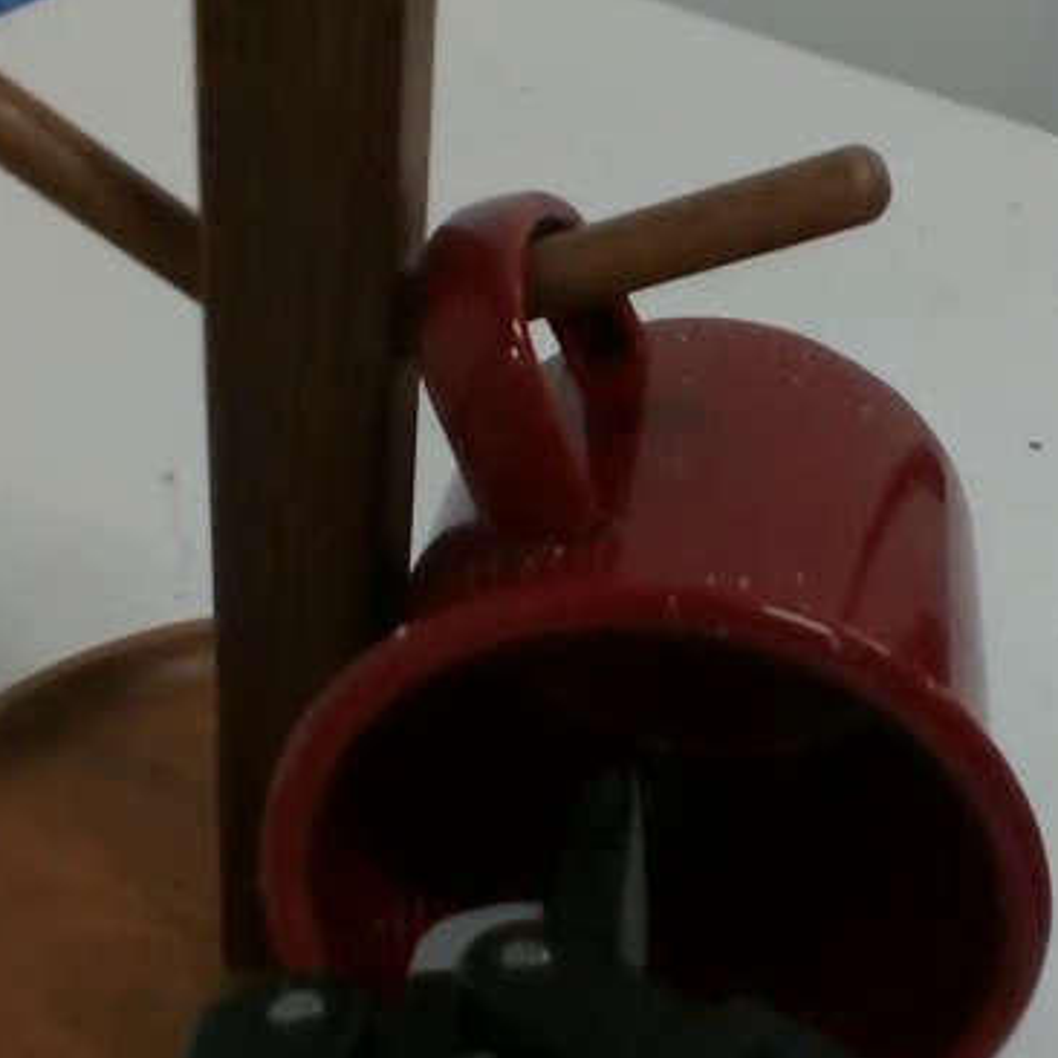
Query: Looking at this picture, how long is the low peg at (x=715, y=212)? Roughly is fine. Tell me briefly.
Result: Roughly 2 in at its longest.
